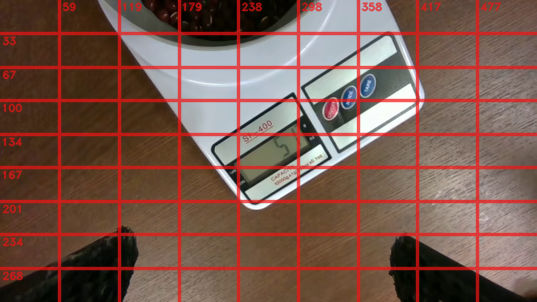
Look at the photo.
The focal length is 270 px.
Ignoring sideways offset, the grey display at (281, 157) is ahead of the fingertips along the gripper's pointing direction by 0.103 m.
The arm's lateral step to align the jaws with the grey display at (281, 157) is 0.009 m to the right.
